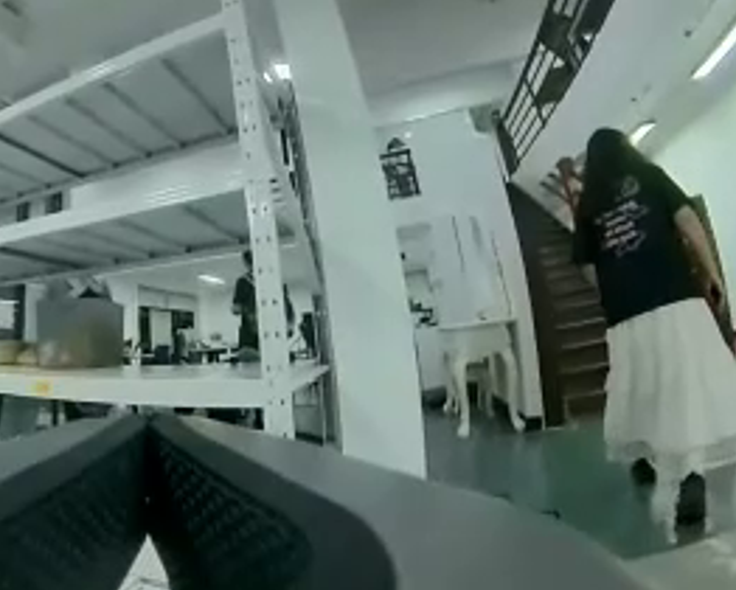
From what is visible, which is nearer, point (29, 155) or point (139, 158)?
point (29, 155)

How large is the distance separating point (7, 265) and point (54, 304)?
1.078 ft

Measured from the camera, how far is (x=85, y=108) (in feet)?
3.25

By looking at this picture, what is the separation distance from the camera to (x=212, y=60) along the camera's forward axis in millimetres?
969

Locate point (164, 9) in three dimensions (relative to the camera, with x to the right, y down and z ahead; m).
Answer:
(-0.845, -1.341, 1.544)

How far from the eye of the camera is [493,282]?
3.40 meters

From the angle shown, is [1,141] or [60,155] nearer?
[1,141]

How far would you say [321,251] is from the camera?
120.3 centimetres

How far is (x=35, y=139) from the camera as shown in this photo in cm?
105.8

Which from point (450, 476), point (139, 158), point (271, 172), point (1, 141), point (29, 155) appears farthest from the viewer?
point (450, 476)

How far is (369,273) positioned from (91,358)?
2.902ft

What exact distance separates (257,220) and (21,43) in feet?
6.41

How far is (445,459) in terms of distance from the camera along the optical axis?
107.91 inches

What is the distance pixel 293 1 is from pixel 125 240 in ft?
3.32

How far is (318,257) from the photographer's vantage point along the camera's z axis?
1.25m

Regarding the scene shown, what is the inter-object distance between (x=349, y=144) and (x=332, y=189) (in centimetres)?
14.3

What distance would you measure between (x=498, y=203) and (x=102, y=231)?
9.228ft

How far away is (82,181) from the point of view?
4.803 feet

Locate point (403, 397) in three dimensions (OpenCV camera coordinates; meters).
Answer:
(0.094, 0.259, 1.166)

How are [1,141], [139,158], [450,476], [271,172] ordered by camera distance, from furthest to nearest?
[450,476], [139,158], [1,141], [271,172]

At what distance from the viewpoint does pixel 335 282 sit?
1193mm

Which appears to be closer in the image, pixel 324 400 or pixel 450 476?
pixel 324 400

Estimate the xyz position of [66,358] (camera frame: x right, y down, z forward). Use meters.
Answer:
(-0.909, 0.244, 1.115)
